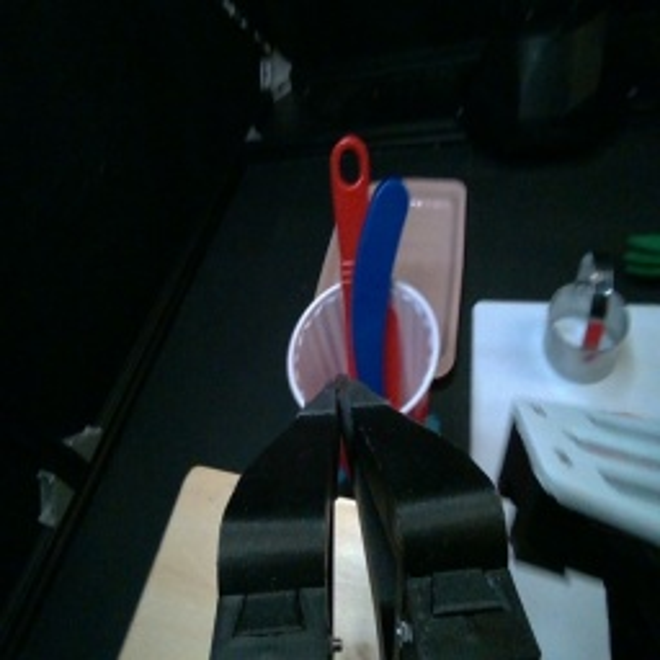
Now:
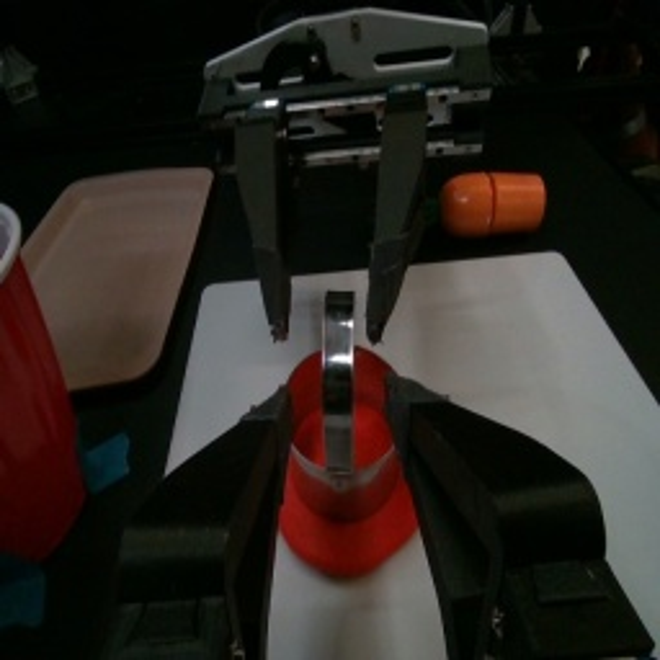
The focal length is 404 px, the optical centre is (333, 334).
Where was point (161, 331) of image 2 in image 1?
[450, 339]
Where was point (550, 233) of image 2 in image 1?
out of view
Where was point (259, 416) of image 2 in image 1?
on the gripper
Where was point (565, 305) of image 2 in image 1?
out of view
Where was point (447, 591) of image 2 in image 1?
on the gripper
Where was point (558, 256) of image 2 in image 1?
out of view
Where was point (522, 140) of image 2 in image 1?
out of view
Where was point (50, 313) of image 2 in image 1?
hidden
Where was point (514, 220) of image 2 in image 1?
out of view
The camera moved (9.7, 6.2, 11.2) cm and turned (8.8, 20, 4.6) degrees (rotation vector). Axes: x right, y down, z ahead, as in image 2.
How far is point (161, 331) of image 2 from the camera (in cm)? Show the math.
Same point in image 1: (450, 339)
Lens distortion: small
Without the rotation = (450, 339) rotated by (-8.8, -20, -4.6) degrees = (309, 397)
Disparity in x = 309 - 161 = 148 px
Pixels from centre = 309 - 333 = -24 px
Depth = (focal length * move right - pixels from centre * move ahead) / disparity = (404 * 9.7 - (-24) * 11.2) / 148 = (3918.8 - (-268.8)) / 148 = 4187.6 / 148 = 28.3 cm
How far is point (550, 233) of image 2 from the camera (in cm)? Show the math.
Same point in image 1: out of view, so can't triangulate
Depth by eye ≈ 33.2 cm
